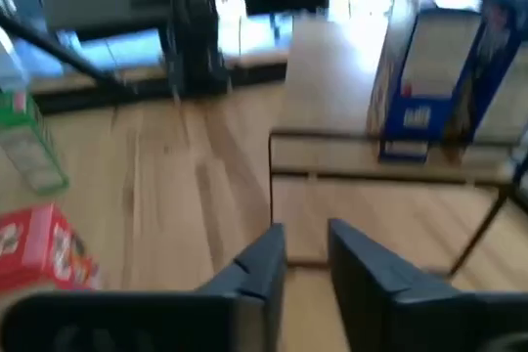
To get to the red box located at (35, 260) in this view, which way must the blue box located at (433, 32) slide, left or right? left
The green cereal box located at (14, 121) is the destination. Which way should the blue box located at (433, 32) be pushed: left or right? left
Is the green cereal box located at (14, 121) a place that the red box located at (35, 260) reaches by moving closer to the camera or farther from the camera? farther
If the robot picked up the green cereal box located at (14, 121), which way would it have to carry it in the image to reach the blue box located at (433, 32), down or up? up
